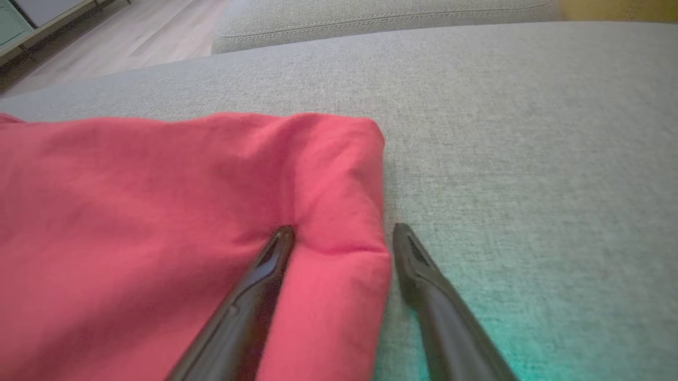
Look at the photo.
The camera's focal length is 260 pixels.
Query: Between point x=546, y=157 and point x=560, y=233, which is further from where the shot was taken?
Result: Point x=546, y=157 is the farther one.
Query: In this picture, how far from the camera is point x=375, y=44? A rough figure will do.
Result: Somewhere near 21 cm.
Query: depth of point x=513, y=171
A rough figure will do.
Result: It's roughly 11 cm from the lens.
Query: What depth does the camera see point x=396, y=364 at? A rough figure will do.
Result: About 8 cm from the camera.
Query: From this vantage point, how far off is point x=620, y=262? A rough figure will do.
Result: The camera is 9 cm from point x=620, y=262.
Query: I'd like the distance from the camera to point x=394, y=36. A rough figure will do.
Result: Maybe 22 cm.
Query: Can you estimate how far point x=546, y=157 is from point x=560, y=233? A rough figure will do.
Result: approx 4 cm
